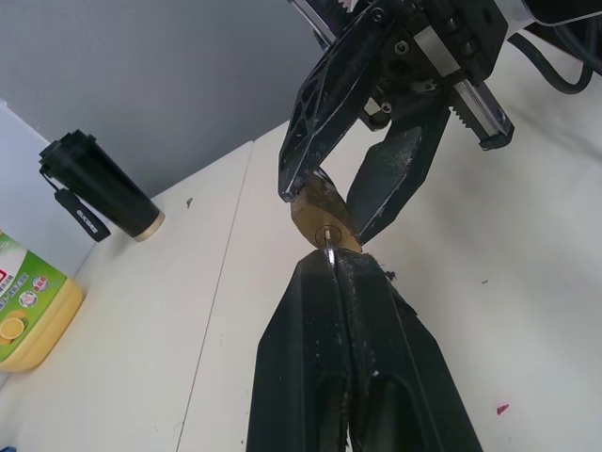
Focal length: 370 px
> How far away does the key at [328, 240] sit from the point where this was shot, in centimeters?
Depth: 10.5 centimeters.
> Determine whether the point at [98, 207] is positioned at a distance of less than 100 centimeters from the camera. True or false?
True
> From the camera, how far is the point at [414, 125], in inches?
Roughly 5.4 inches from the viewpoint.
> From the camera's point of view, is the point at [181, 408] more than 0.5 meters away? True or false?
False
